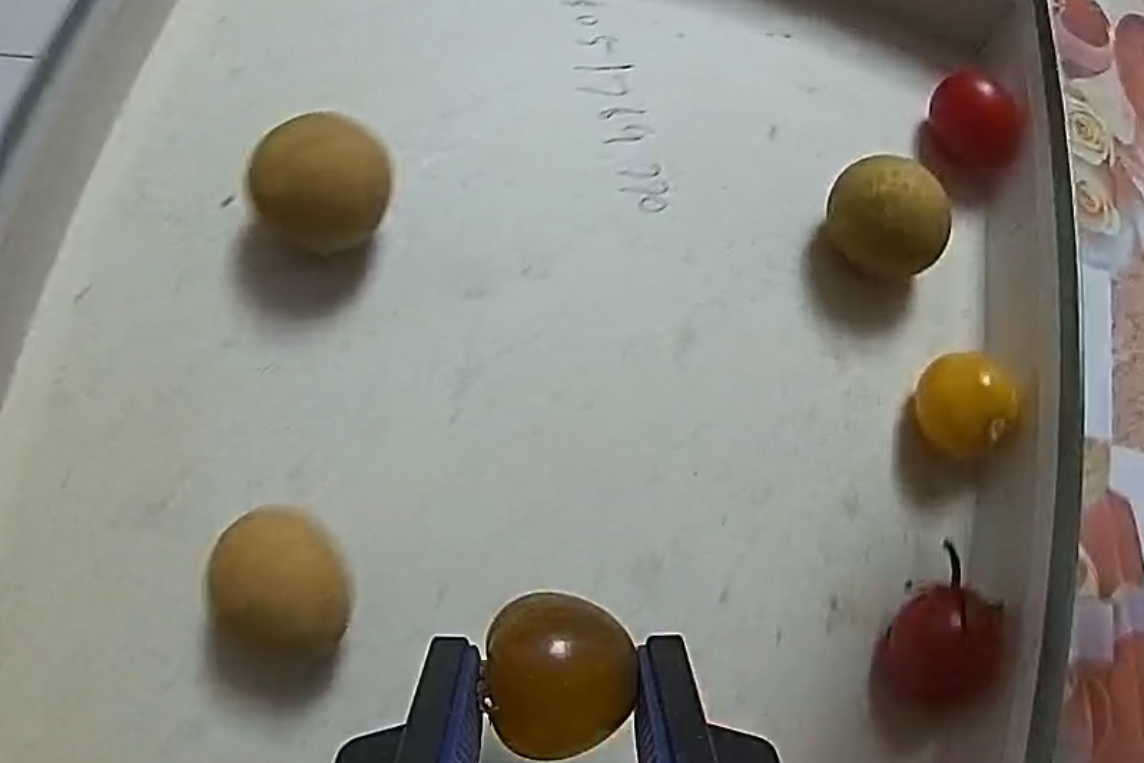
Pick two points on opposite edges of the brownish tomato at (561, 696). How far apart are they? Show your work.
Physical size ~ 2.3 cm
Edge pixels: (561, 591), (561, 760)
Apparent size = 760 - 591 = 169 px
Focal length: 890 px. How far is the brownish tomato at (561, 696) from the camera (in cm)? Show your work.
Depth = focal length * physical size / apparent size = 890 * 2.3 / 169 = 12.1 cm
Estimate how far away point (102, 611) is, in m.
0.148
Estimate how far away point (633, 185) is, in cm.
18.0
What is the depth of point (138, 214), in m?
0.167
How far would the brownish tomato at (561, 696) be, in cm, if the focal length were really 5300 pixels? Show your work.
Depth = focal length * physical size / apparent size = 5300 * 2.3 / 169 = 72.1 cm
